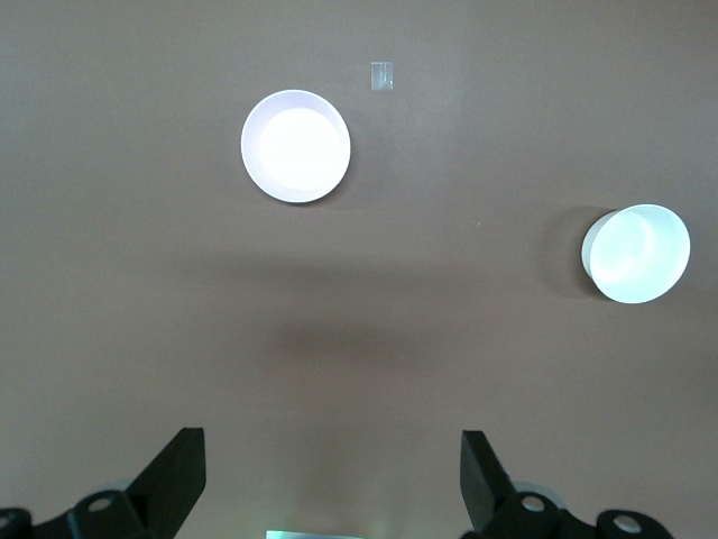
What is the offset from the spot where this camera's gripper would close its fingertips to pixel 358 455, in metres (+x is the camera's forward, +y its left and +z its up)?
(0.440, -0.005, -0.190)

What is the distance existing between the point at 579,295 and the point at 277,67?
462mm

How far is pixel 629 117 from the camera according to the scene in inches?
19.98

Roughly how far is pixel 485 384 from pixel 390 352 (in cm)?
13.6

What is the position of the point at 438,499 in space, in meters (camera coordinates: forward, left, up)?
(0.624, -0.109, -0.324)

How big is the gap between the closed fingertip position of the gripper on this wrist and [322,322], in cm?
39.6

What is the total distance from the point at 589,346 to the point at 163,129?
1.965 ft

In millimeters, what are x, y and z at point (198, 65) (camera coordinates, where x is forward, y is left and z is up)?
(486, 185, 235)

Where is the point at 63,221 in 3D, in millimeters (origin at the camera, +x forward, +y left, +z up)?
(524, 364, 64)

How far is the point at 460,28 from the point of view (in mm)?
482

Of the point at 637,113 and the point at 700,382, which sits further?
the point at 700,382

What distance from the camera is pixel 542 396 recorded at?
589 mm

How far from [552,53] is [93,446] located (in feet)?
2.52

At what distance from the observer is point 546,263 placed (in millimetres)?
547

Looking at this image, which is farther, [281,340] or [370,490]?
[370,490]

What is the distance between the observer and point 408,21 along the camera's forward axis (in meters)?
0.48

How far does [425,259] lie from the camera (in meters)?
0.54

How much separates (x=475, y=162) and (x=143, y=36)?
40.1 centimetres

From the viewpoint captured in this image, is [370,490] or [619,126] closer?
[619,126]

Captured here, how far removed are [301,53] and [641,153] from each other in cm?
41.7

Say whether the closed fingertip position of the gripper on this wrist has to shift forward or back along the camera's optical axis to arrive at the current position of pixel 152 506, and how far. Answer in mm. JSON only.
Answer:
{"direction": "back", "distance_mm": 50}

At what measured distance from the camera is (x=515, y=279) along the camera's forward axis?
1.807 feet

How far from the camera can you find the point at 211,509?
2.035 feet

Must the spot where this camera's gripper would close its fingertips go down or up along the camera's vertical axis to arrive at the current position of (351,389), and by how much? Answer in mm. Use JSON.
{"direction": "down", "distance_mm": 90}

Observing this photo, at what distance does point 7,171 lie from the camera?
50.9 centimetres
